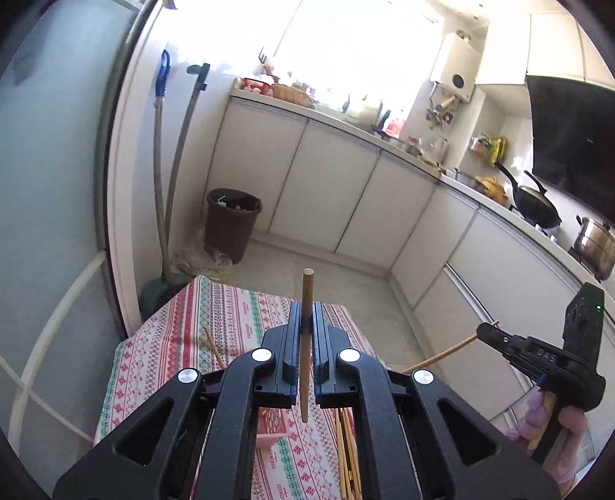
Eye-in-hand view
**Question:** What's the depth of the spot at (126, 217) in this frame? In millimeters, please.
**Answer:** 313 mm

**Question:** How far do you reckon the spot at (384, 340) is from the spot at (192, 344)? In millimeters, please.
**Answer:** 876 mm

**Question:** Work out which of the spot at (329, 170) and the spot at (489, 210) is closer to the camera.
**Answer:** The spot at (489, 210)

